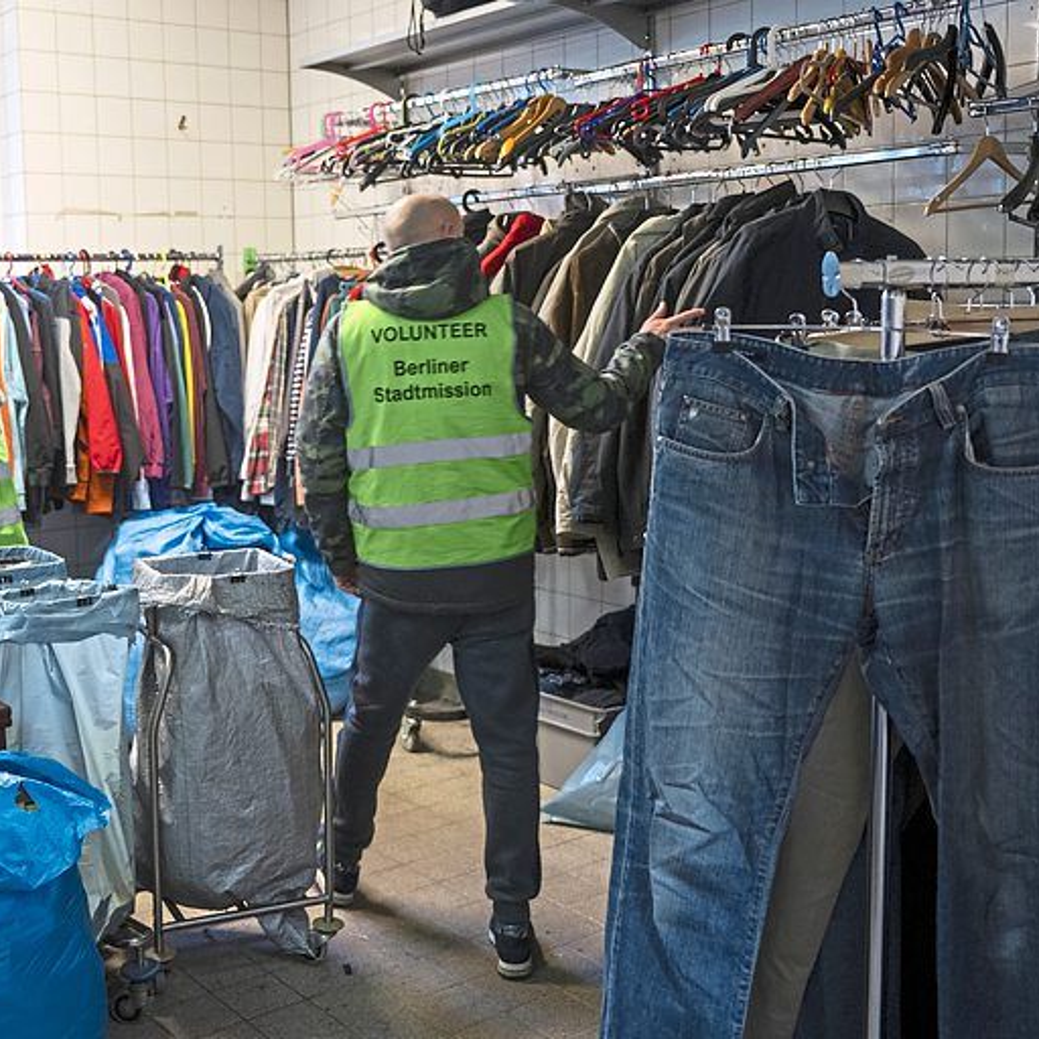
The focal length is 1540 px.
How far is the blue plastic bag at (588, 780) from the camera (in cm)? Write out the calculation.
Endpoints: (619, 712), (603, 833)
True size ≈ 32.4 cm
Size in pixels = √((619 − 603)² + (833 − 712)²) = 122 px
Depth = focal length × true size / size in pixels = 1540 × 32.4 / 122 = 409.0 cm
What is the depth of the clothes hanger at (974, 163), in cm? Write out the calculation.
Endpoints: (994, 135), (929, 216)
True size ≈ 22.6 cm
Size in pixels = √((994 − 929)² + (216 − 135)²) = 104 px
Depth = focal length × true size / size in pixels = 1540 × 22.6 / 104 = 334.7 cm
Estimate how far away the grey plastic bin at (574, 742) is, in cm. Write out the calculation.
Endpoints: (551, 693), (552, 790)
True size ≈ 27.4 cm
Size in pixels = √((552 − 551)² + (790 − 693)²) = 97 px
Depth = focal length × true size / size in pixels = 1540 × 27.4 / 97 = 435.0 cm
